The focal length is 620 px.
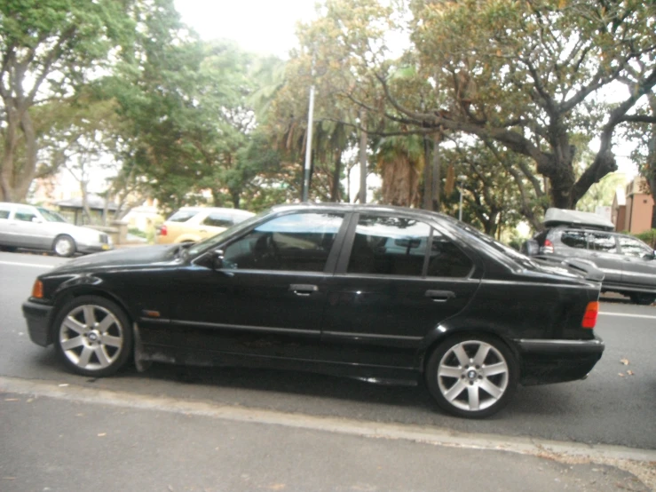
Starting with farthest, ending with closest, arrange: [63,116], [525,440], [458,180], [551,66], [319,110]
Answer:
1. [458,180]
2. [63,116]
3. [319,110]
4. [551,66]
5. [525,440]

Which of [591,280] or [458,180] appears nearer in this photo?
[591,280]

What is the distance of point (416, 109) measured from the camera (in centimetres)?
1839

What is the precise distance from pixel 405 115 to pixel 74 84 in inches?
475

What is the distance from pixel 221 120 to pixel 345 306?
23.3 m

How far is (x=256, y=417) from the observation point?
4.58 meters

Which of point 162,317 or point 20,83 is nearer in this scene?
point 162,317

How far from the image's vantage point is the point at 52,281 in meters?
5.17

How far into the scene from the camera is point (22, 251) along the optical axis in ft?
57.0

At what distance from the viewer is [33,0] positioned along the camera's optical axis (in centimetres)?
1784

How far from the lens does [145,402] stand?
185 inches

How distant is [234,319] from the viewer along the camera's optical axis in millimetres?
4902

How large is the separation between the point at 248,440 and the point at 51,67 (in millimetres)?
20661

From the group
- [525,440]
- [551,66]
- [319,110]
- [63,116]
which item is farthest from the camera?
[63,116]

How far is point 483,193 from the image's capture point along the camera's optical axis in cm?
3578

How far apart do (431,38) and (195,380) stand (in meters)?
10.4

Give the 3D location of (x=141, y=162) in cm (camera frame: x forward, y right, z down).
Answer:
(2830, -854, -380)

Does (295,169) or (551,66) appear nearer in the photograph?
(551,66)

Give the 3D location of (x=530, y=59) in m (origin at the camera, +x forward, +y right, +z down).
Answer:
(13.05, 4.27, -3.95)

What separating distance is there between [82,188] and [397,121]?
86.6 feet

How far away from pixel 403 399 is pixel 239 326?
152 cm

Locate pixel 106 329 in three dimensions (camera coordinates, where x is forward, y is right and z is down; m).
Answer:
(5.05, -1.81, 0.69)

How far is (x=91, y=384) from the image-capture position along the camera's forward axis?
500 centimetres
